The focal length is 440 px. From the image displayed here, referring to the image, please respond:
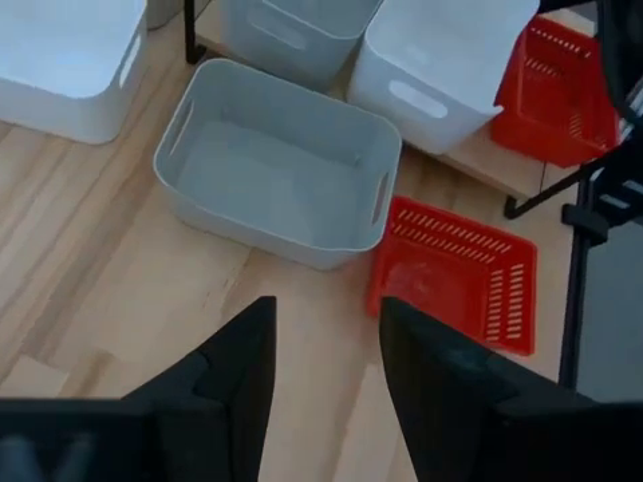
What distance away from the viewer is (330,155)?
466 millimetres

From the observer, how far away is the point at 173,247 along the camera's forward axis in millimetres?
393

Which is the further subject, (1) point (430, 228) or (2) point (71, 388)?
(1) point (430, 228)

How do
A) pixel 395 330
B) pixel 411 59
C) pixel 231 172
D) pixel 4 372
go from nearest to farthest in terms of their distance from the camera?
pixel 395 330, pixel 4 372, pixel 411 59, pixel 231 172

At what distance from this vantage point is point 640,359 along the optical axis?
4.937 ft

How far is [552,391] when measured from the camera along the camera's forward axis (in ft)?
0.209

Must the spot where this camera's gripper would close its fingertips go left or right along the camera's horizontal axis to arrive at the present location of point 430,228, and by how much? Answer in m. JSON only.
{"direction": "right", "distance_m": 0.104}

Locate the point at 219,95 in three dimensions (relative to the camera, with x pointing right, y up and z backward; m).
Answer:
(-0.100, 0.141, -0.417)

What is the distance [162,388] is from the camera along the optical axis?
0.060m

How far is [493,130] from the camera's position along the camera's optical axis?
0.473m

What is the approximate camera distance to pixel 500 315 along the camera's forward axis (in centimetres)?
43.3

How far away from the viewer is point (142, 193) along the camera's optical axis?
1.324 ft

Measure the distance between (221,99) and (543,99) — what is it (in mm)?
369

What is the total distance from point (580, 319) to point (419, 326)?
480mm

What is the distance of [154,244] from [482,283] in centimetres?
33.3

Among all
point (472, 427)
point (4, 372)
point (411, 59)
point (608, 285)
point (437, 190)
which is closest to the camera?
point (472, 427)

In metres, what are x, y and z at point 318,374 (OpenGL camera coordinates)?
(-0.004, -0.120, -0.389)

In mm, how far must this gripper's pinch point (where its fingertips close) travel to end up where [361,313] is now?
316

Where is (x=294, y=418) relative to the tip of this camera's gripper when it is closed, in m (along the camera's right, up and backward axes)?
(-0.027, -0.132, -0.260)

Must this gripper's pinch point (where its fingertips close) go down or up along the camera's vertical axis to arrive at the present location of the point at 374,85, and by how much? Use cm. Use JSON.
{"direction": "up", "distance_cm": 16.2}

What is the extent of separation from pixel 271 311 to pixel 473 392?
1.81 inches

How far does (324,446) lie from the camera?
0.369m

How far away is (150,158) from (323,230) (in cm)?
18.6

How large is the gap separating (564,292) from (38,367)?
523 millimetres

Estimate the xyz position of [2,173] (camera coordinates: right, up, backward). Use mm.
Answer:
(-291, 62, -375)

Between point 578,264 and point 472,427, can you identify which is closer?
point 472,427

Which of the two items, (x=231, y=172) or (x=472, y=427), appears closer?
(x=472, y=427)
